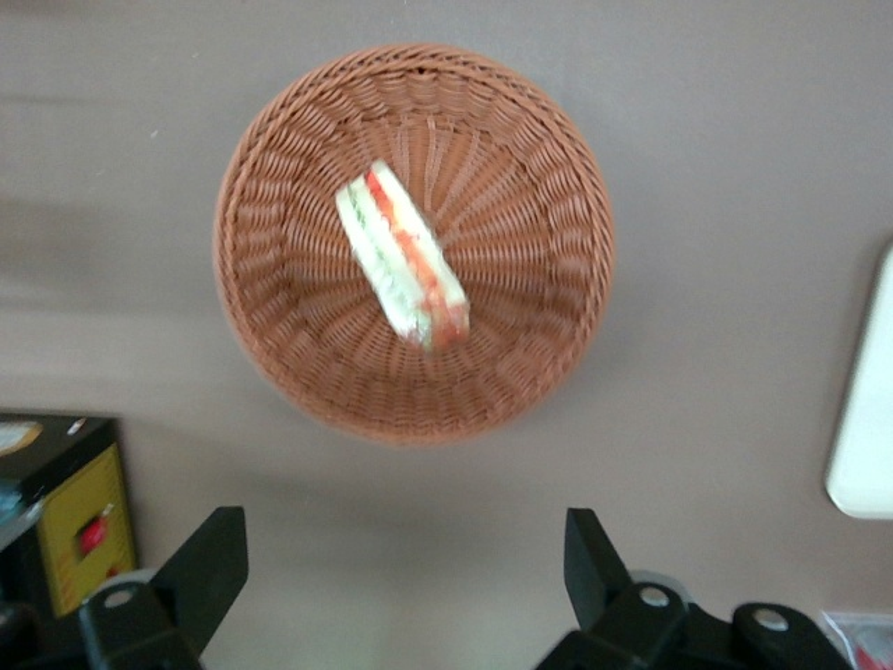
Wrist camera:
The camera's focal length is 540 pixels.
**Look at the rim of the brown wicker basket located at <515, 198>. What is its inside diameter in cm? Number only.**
27.5

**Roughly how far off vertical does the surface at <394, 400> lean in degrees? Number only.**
27

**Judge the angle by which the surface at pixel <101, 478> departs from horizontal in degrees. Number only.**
88

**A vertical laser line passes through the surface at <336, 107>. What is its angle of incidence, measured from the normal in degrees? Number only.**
64

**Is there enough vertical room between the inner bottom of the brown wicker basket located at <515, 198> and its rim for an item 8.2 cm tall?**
no

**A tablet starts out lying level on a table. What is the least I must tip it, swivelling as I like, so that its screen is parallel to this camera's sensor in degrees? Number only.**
16

